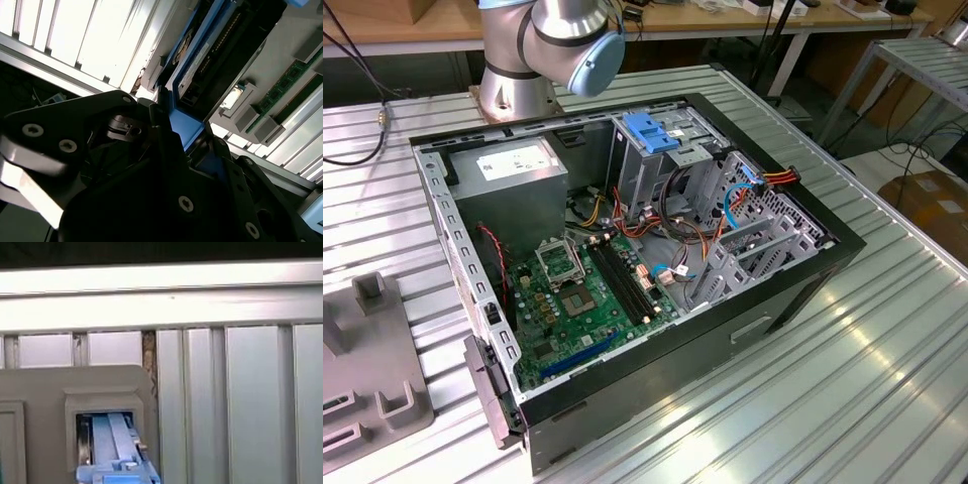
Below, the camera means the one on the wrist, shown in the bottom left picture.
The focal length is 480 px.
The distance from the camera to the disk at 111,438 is 199 millimeters.
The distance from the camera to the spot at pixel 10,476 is 255 millimeters.
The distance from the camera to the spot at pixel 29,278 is 265 millimeters.
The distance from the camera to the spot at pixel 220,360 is 287 millimeters.
